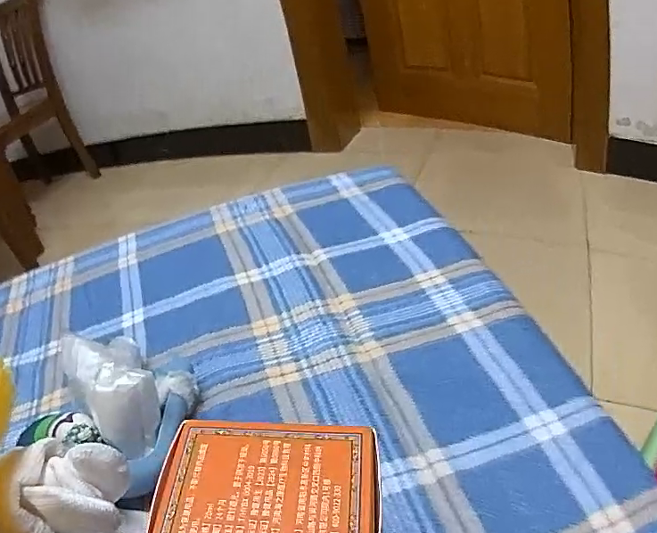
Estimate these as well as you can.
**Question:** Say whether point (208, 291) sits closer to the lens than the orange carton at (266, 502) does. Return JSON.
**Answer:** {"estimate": false}

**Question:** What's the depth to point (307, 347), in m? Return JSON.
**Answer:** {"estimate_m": 0.244}

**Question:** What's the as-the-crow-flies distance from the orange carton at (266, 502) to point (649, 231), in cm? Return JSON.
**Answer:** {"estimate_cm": 148.4}

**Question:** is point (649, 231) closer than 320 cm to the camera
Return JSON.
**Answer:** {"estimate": true}

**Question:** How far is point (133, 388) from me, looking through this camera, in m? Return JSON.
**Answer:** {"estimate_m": 0.187}

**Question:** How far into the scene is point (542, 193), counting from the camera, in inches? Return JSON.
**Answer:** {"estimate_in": 58.9}

